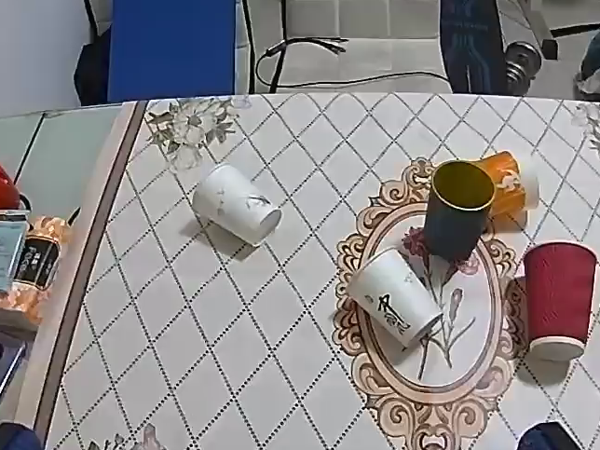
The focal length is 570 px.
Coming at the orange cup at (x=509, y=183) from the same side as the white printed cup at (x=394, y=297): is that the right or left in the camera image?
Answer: left
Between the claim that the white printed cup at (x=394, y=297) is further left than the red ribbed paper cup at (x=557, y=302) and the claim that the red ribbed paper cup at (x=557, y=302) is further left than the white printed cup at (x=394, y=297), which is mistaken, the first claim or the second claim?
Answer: the second claim
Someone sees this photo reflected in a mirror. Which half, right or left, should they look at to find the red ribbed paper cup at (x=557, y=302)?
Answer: left
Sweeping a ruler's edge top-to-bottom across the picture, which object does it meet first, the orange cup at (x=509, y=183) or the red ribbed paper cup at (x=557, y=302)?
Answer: the orange cup
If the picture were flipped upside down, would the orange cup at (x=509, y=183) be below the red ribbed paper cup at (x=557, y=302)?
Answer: yes
